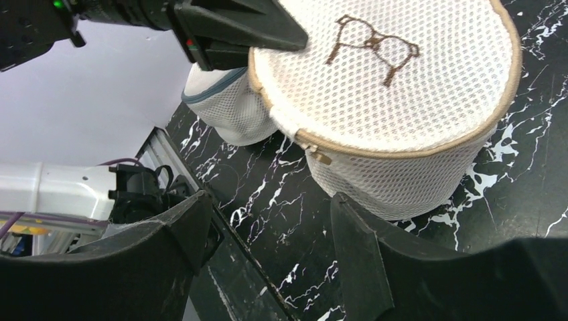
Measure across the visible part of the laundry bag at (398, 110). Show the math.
Real size ≈ 13.0 cm
Edges: (269, 110), (506, 110)
Size in the image = 506 - 269 = 237 px
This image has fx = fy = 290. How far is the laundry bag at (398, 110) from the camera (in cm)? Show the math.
Depth = focal length × real size / size in the image = 290 × 13.0 / 237 = 15.9 cm
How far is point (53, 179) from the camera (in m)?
0.358
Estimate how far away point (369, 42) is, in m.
0.183
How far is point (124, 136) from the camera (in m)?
0.685
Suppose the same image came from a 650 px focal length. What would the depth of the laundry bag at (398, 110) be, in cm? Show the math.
Depth = focal length × real size / size in the image = 650 × 13.0 / 237 = 35.7 cm
